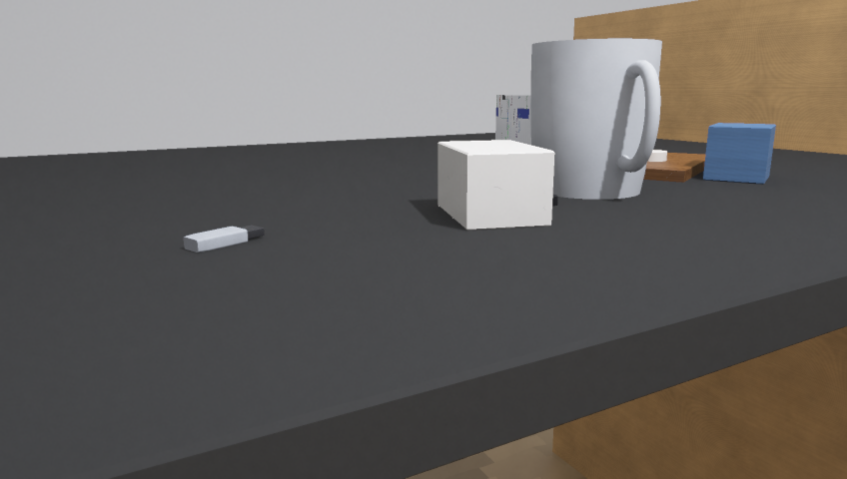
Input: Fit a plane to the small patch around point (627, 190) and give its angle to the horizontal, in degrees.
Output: 81
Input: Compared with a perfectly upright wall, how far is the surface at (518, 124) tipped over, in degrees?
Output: 0
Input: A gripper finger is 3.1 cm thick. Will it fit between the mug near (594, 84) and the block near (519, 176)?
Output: Yes
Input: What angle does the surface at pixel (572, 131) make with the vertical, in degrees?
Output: 3
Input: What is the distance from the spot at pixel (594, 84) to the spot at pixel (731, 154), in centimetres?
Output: 17.9
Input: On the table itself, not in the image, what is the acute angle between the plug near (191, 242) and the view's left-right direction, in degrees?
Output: 51
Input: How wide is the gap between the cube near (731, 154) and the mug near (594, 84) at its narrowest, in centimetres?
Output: 8.1
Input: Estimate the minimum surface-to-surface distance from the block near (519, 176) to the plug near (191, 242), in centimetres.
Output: 11.8
